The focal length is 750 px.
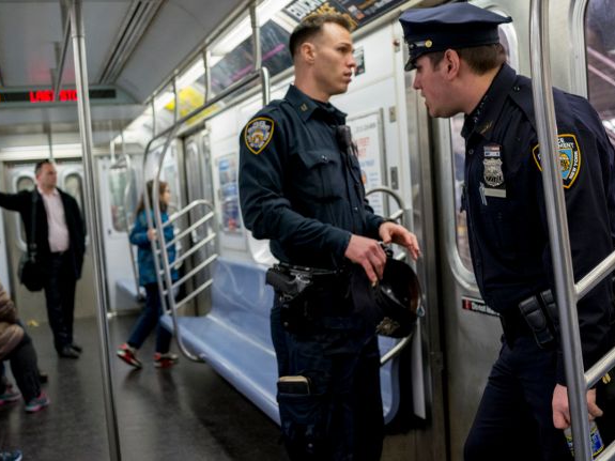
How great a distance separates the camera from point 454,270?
11.3 feet

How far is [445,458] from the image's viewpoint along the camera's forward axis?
3.61m

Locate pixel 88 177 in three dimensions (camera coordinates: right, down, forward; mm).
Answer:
(-707, -173, 2456)

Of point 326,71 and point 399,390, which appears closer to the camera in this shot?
point 326,71

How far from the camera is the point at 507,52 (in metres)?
2.95

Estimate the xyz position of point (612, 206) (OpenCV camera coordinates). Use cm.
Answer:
(77, -6, 189)

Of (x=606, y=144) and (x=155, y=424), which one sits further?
(x=155, y=424)

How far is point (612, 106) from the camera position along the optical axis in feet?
9.21

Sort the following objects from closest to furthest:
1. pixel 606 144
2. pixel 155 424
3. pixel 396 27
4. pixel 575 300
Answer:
pixel 575 300 → pixel 606 144 → pixel 396 27 → pixel 155 424

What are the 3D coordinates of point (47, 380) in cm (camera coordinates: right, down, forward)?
(-215, 124, 632)

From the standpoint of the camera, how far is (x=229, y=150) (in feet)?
22.4

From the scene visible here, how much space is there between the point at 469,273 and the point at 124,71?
14.8ft

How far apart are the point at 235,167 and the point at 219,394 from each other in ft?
6.92

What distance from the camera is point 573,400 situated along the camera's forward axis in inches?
61.5

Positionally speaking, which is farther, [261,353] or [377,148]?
[261,353]

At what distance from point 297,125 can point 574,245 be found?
48.3 inches

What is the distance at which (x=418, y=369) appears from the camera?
368cm

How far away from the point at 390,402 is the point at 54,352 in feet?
16.0

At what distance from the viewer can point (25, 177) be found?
10252mm

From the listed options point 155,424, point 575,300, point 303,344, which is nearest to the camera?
point 575,300

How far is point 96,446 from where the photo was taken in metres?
4.51

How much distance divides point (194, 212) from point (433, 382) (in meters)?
5.55

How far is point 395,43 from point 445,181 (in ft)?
2.44
